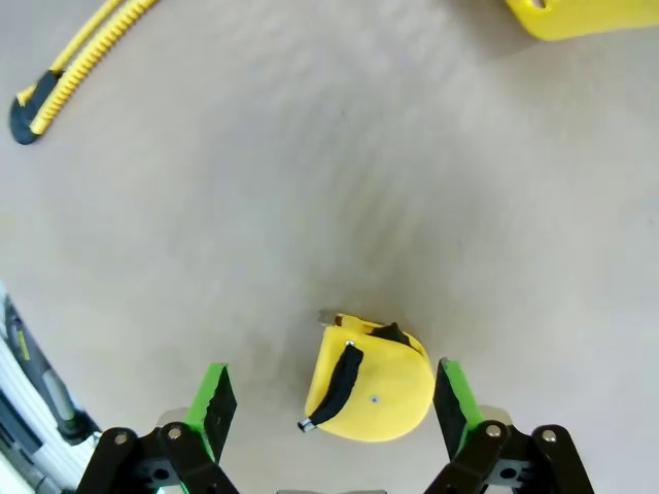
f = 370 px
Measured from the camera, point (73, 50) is 0.143 meters away.
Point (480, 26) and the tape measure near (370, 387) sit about 0.168 meters from each other.
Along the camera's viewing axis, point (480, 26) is 0.135 meters out.
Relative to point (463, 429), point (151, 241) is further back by 0.079 meters.
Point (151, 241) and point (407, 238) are 0.125 meters apart.
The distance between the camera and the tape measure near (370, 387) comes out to 0.157 meters.
